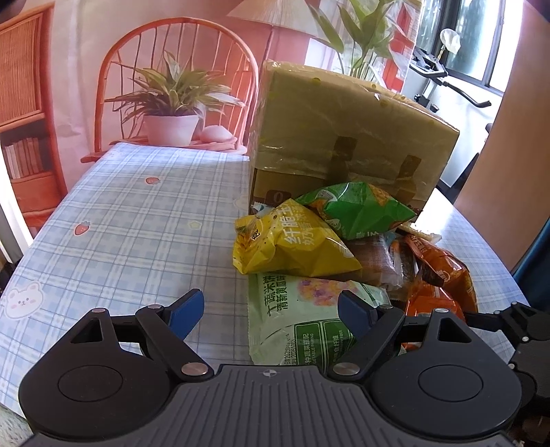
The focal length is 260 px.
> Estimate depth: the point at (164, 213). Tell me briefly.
Roughly 351 millimetres from the viewpoint.
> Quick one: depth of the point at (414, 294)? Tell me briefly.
Its depth is about 228 millimetres.
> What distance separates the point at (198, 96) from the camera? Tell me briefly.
538 millimetres, roughly.
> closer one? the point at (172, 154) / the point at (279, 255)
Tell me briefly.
The point at (279, 255) is nearer.
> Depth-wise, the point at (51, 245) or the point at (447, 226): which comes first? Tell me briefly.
The point at (51, 245) is closer.
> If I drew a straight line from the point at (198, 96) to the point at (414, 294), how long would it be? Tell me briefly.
Estimated: 596 millimetres.
